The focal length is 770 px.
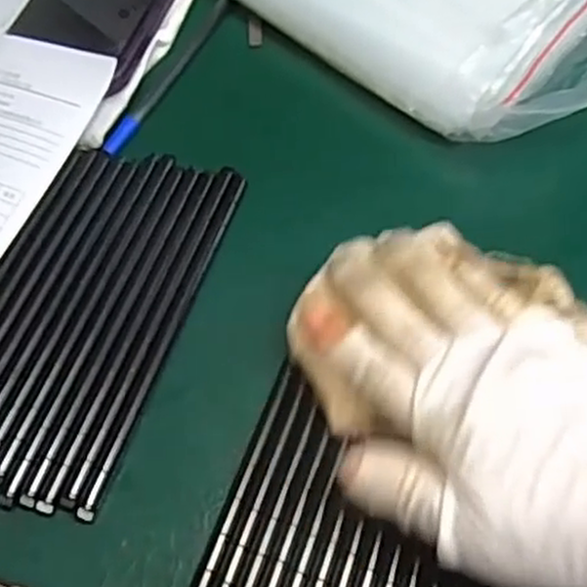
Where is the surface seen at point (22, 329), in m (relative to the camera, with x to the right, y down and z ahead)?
(-0.119, 0.016, 0.338)

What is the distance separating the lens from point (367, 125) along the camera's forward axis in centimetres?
40.3

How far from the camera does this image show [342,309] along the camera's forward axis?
308mm

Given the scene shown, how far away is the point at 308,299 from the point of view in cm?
31.7

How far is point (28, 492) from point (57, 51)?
0.233 m

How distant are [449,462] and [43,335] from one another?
18.4 centimetres

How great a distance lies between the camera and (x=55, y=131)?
387 mm

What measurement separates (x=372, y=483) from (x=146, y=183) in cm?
19.5

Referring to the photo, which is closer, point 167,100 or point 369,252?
point 369,252

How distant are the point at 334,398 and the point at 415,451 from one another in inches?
1.66

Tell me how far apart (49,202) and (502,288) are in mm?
216

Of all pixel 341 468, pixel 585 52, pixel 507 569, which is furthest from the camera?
pixel 585 52

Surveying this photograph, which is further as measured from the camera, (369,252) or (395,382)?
(369,252)

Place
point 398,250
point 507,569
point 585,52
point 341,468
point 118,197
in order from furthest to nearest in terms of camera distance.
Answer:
point 585,52, point 118,197, point 398,250, point 341,468, point 507,569

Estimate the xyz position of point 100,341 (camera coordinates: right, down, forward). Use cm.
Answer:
(-8.5, 2.1, 33.7)

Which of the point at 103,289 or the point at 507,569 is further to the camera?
the point at 103,289

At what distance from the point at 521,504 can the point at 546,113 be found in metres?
0.219

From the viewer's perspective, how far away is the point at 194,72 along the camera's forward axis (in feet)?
1.394

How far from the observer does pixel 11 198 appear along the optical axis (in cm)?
37.3

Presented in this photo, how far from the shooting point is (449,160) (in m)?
0.399

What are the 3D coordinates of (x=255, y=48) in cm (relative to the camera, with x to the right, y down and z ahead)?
(-2.2, -13.9, 43.4)

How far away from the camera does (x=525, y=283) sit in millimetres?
317

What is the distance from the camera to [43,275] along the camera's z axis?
13.92 inches
